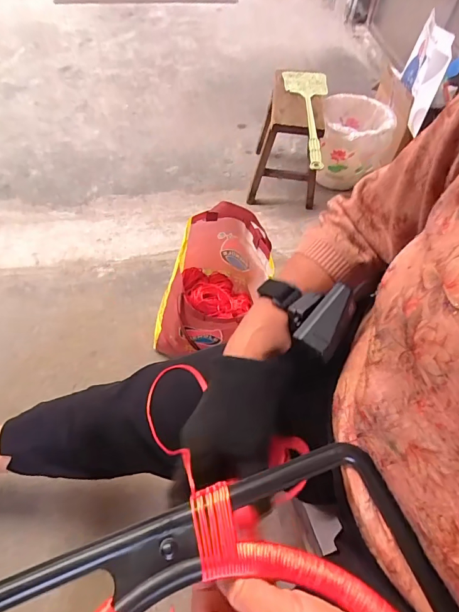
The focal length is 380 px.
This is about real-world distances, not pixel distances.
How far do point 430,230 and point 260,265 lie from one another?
20.02 inches

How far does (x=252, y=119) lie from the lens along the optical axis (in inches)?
54.62

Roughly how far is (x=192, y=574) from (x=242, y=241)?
62.9cm

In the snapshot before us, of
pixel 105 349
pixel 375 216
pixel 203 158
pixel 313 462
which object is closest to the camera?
pixel 313 462

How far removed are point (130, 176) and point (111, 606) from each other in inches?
49.06

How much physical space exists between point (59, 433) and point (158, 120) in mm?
1277

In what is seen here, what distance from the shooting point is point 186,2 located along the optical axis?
1663 mm

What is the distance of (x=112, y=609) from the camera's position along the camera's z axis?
23.1 centimetres

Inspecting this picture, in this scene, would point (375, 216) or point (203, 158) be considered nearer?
point (375, 216)

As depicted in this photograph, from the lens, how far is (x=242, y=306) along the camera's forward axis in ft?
2.713

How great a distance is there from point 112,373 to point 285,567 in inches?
26.79

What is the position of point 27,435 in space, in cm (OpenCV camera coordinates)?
(-29.7, 19.0, 55.8)

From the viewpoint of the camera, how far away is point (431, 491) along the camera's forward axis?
0.806 feet

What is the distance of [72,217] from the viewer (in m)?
1.183

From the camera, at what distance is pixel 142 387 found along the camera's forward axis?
19.19 inches

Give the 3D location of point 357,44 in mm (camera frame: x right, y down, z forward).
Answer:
(560, -1145, 1646)

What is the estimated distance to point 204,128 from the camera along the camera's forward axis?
1.355 m

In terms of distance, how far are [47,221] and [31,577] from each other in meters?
1.141

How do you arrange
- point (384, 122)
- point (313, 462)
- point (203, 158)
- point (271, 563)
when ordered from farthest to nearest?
point (203, 158), point (384, 122), point (313, 462), point (271, 563)

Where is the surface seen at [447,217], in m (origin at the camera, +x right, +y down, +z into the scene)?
(0.142, -0.058, 0.250)

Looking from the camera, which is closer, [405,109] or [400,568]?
[400,568]

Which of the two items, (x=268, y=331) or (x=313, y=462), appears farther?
(x=268, y=331)

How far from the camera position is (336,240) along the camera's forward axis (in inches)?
14.61
